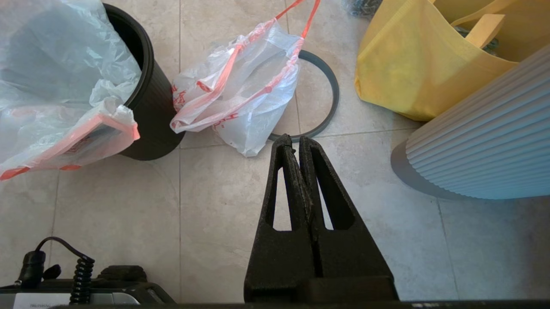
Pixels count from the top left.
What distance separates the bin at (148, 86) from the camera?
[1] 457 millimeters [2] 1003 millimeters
1
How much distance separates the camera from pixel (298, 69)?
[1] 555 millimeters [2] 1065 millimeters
1
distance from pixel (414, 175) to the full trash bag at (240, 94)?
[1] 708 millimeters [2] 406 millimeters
2
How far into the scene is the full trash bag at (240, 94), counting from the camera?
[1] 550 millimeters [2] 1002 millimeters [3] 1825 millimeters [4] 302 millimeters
1
